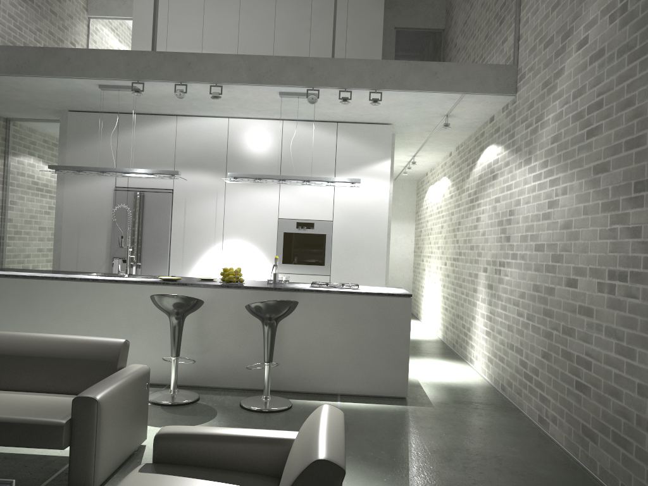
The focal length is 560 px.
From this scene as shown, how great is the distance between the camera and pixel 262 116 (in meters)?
7.10

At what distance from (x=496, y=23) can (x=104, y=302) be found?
529 centimetres

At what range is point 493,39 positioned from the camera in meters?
6.61

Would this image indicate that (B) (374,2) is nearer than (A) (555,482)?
No

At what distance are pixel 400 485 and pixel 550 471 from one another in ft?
3.51

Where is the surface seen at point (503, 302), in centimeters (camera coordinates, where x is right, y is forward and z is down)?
(183, 574, 61)

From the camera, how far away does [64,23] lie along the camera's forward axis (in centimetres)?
943

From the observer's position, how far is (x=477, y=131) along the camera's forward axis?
23.7 ft

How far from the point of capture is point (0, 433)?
291 cm

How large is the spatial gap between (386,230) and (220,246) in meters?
2.14

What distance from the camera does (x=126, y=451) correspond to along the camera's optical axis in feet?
11.1

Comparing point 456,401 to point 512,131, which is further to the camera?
point 512,131

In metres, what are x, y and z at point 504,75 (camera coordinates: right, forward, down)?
(1.81, 5.63, -1.68)

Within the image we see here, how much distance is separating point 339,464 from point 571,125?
3429mm

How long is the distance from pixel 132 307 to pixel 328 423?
12.1ft

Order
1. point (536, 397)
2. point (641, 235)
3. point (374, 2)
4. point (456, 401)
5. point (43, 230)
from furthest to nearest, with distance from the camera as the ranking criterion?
point (374, 2), point (43, 230), point (456, 401), point (536, 397), point (641, 235)

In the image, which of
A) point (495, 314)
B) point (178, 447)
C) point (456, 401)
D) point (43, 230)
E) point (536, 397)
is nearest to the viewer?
point (178, 447)

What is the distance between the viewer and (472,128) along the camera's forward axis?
7248 millimetres

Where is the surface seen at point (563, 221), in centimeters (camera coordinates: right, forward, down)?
(183, 429, -17)

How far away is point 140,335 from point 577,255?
3.85 meters

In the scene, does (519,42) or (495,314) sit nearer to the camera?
(519,42)

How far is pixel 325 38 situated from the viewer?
30.6 feet

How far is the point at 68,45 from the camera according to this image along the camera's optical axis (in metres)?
9.60
